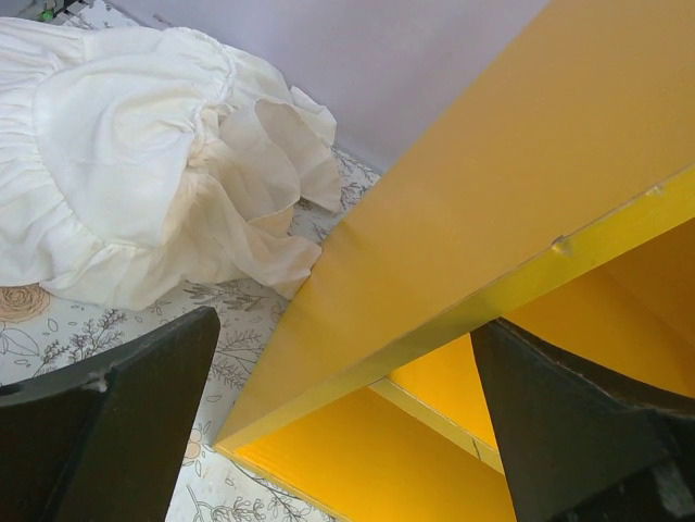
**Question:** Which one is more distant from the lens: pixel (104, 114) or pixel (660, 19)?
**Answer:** pixel (104, 114)

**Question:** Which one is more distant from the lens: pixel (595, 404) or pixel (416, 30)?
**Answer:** pixel (416, 30)

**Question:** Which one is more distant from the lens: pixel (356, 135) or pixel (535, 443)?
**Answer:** pixel (356, 135)

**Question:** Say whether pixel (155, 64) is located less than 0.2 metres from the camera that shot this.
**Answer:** No

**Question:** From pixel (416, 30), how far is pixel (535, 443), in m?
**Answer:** 0.476

